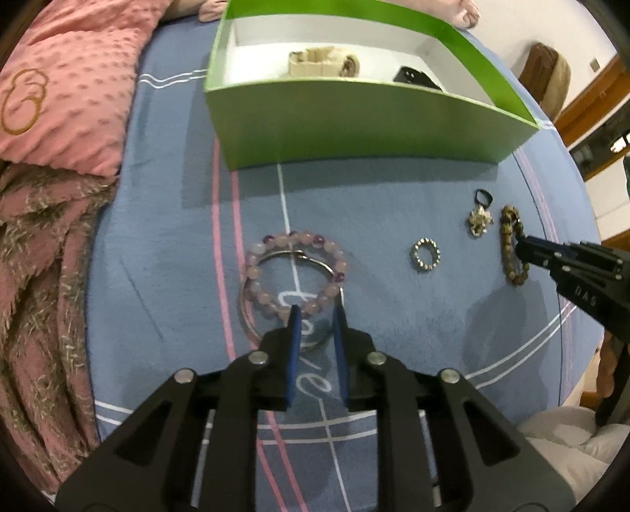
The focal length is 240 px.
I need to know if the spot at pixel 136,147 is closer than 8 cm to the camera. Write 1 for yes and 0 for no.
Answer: 0
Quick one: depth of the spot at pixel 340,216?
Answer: approximately 15.7 cm
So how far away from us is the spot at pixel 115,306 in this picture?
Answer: approximately 12.0 cm
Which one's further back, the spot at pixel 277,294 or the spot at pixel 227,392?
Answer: the spot at pixel 277,294
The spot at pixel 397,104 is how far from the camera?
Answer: approximately 11.7 cm
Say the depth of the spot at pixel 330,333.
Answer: approximately 13.7 cm
